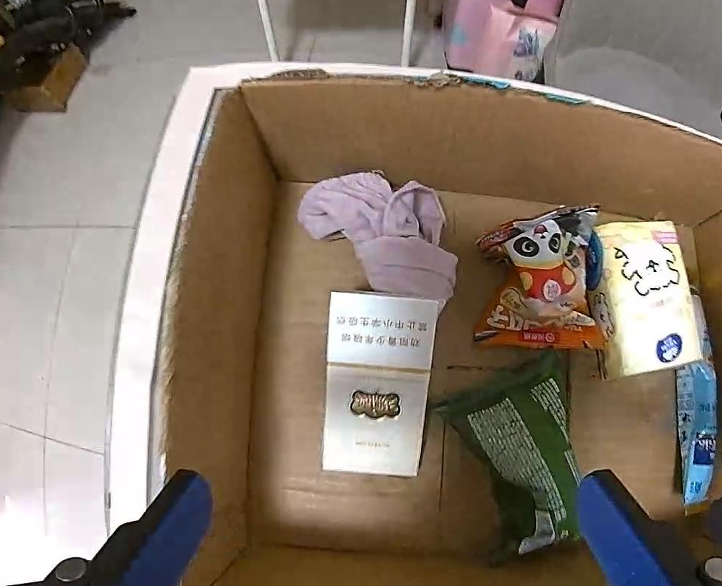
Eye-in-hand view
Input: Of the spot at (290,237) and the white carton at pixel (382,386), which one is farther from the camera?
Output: The spot at (290,237).
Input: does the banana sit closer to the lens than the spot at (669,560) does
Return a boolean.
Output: I'd need a view that shows the banana, and this one doesn't.
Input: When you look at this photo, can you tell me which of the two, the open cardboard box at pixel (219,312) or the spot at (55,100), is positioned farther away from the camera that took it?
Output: The spot at (55,100).
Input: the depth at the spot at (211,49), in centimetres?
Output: Around 127.1 centimeters.
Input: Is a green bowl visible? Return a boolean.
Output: False
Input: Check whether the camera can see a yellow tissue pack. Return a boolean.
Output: True
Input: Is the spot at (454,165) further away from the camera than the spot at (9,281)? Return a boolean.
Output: False
